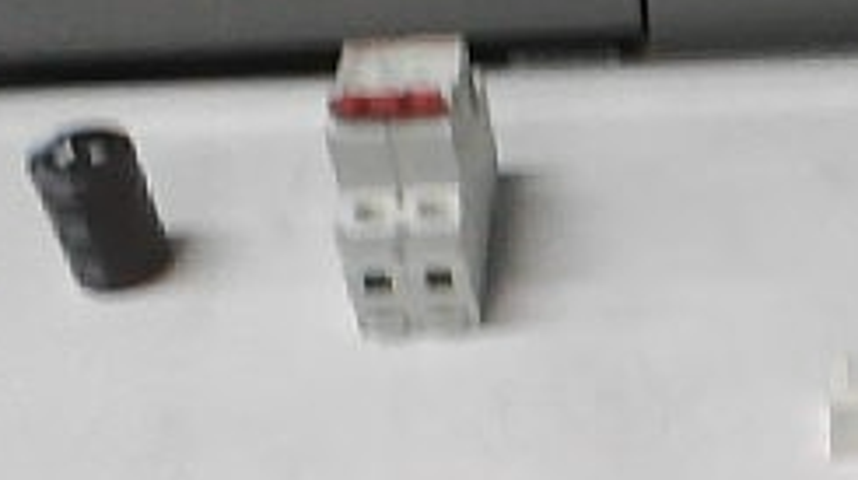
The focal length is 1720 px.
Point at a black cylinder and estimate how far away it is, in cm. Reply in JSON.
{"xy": [92, 183], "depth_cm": 49.4}
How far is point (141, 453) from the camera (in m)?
0.47
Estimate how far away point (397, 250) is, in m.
0.48
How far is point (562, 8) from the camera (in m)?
0.59
